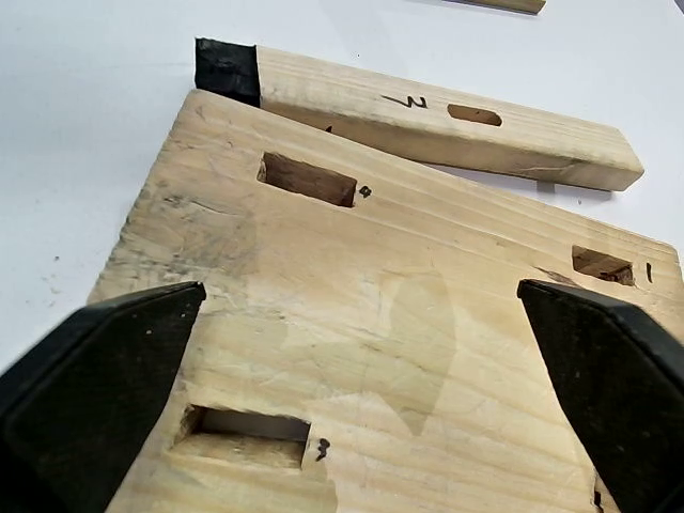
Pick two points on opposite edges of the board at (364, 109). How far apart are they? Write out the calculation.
True size ≈ 24.9 cm
Endpoints: (196, 71), (642, 172)
Size in pixels = √((642 - 196)² + (172 - 71)²) = 457 px
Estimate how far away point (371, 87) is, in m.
0.159
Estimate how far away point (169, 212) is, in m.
0.114
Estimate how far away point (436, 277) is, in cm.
12.7
